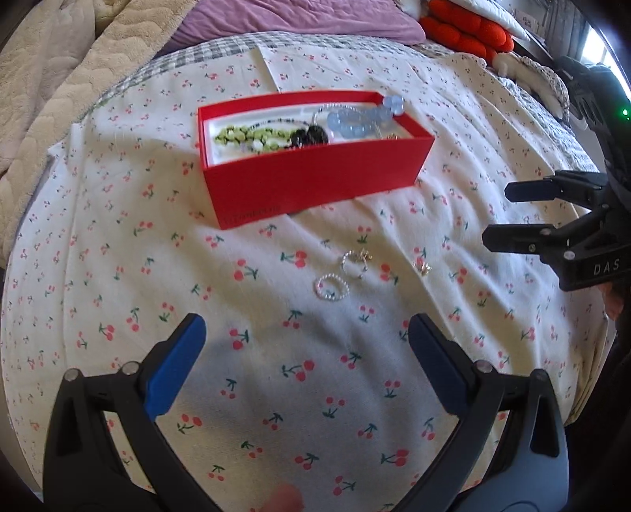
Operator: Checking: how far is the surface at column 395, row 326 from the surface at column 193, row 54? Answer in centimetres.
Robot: 48.5 centimetres
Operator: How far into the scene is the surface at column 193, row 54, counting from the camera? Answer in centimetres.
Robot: 28.6 centimetres
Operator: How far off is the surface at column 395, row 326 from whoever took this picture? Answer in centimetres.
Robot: 14.7 centimetres
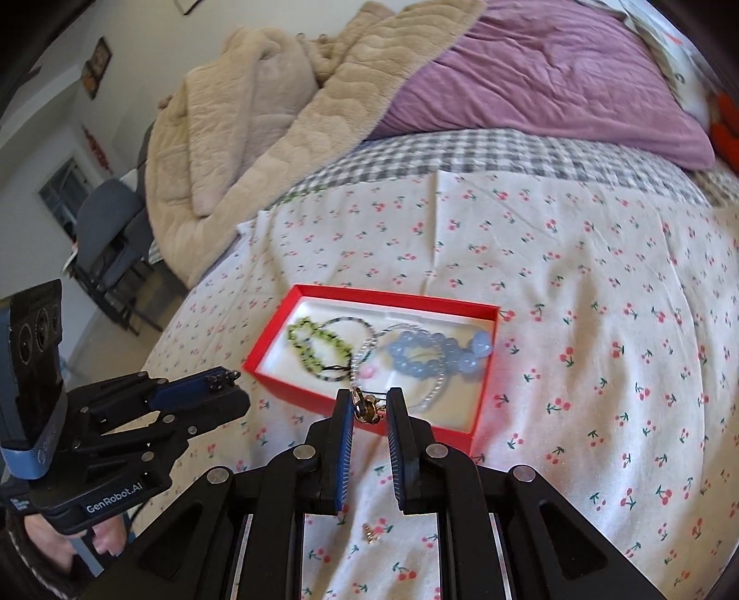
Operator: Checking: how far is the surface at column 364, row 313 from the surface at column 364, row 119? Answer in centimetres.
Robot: 44.5 centimetres
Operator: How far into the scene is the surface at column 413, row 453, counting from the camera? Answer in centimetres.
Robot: 8.0 centimetres
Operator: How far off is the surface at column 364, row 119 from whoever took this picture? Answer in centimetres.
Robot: 45.0 centimetres
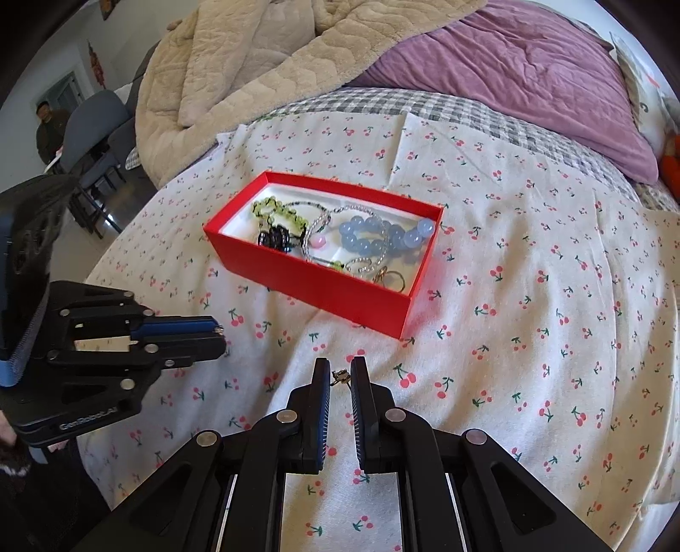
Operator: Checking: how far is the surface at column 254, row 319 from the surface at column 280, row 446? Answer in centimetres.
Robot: 15.7 centimetres
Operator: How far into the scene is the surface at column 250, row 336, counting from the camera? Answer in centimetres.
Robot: 20.5 centimetres
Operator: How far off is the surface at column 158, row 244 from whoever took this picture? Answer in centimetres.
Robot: 31.3 centimetres
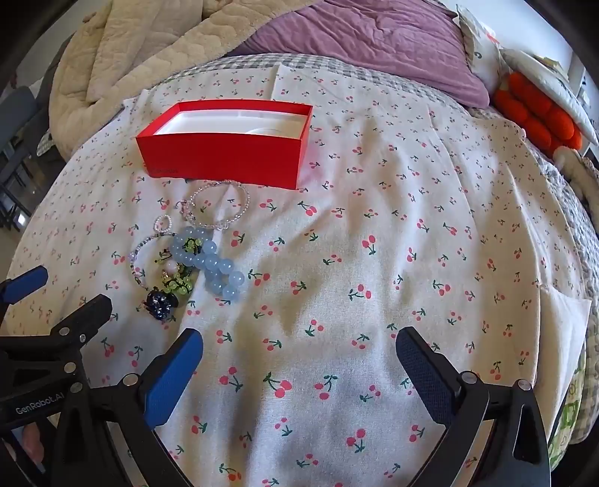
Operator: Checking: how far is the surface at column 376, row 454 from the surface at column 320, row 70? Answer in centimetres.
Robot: 53.0 centimetres
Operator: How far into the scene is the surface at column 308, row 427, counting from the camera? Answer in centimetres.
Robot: 11.9 centimetres
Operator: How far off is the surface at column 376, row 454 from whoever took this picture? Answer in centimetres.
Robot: 10.7 centimetres
